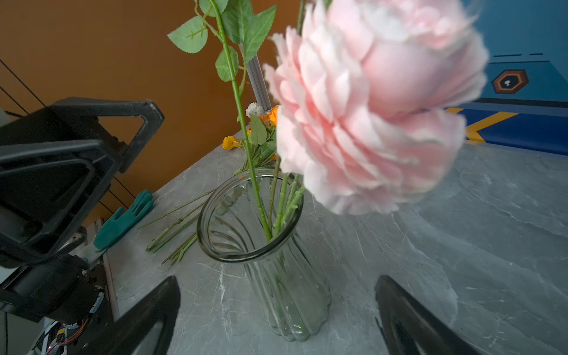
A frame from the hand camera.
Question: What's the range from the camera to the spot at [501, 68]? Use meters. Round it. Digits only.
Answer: 0.38

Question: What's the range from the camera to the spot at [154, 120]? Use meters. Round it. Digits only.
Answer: 0.16

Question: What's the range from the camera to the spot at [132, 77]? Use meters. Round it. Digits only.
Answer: 0.59

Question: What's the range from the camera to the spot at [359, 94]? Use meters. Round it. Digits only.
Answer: 0.06

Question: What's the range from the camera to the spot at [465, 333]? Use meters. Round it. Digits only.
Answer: 0.24

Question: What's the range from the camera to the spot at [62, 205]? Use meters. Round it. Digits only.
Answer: 0.13

